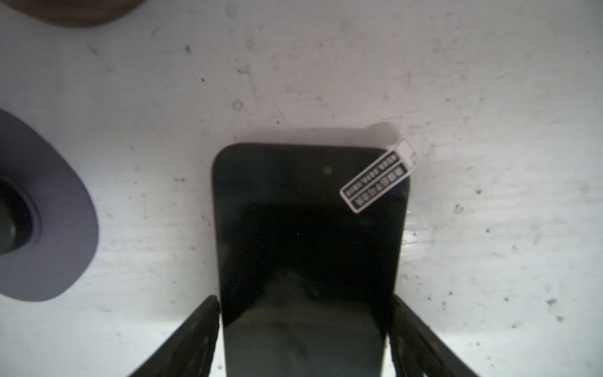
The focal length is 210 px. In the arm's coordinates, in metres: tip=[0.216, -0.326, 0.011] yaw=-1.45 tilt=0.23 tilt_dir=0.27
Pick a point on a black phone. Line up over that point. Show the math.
Black phone: at (310, 235)
Going straight down, the gripper lands at: (298, 306)
Error right in the image: about 0.004 m
Error up in the image: about 0.035 m
Image right, in the arm's axes = (cos(yaw), sin(yaw)) = (cos(-1.45), sin(-1.45)) = (0.121, -0.993)
Image up, in the arm's axes = (-sin(yaw), cos(yaw)) = (0.993, 0.121)
Move = error right * image right + error up * image up = 0.004 * (0.121, -0.993) + 0.035 * (0.993, 0.121) = (0.035, 0.000) m
Target = tip + move = (0.216, -0.326) + (0.035, 0.000) = (0.251, -0.326) m
Distance to move = sqrt(0.035^2 + 0.000^2) = 0.035 m
Lined up already (within 0.02 m)? 0.035 >= 0.02, so no
